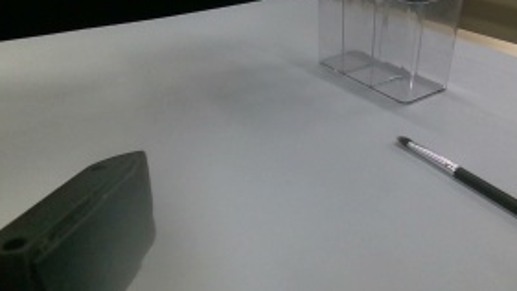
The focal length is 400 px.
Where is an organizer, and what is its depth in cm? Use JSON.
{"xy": [390, 2], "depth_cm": 31.2}
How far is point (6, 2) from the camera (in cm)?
74.6
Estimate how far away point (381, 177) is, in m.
0.26
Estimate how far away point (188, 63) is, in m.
0.43
